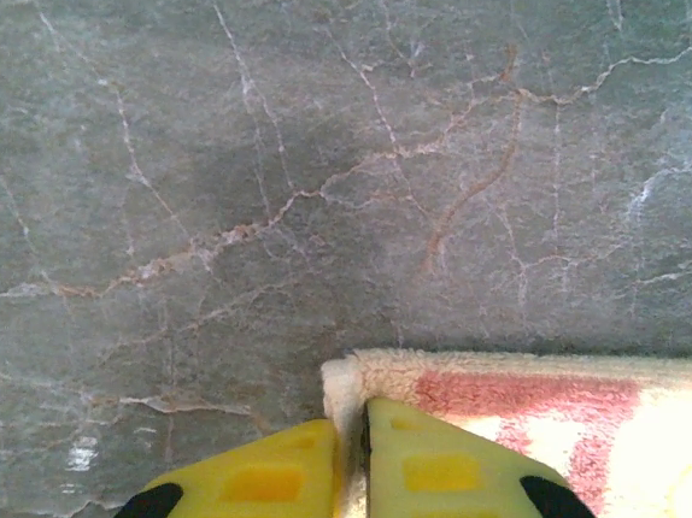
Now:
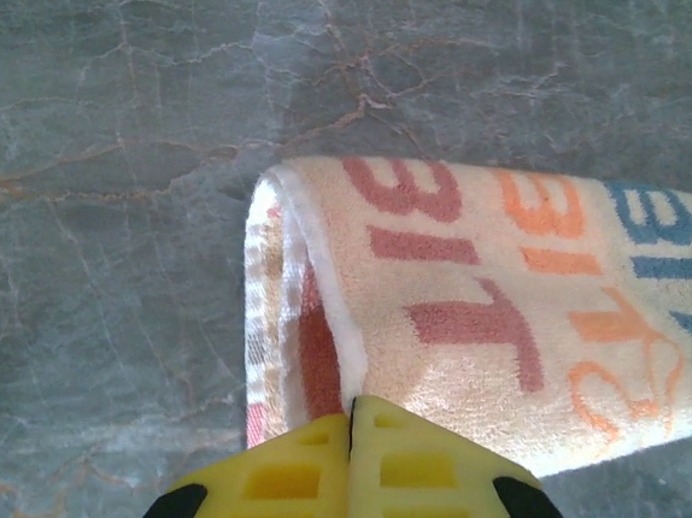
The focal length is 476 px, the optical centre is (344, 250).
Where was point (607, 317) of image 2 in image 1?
out of view
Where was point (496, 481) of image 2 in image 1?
on the gripper
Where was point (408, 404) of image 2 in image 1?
moved
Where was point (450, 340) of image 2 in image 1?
moved
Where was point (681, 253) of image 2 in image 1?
out of view
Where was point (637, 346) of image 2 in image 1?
out of view
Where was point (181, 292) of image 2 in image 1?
out of view
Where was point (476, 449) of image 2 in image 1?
on the gripper
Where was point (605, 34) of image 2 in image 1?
out of view
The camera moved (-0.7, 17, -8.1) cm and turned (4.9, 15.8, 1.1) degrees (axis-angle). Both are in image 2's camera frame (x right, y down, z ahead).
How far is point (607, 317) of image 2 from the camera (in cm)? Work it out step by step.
Match in image 1: out of view, so can't triangulate
Estimated depth ≈ 15.4 cm
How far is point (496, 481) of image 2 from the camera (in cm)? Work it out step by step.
Match in image 1: it moves with the camera, so can't triangulate
Estimated depth ≈ 6.3 cm
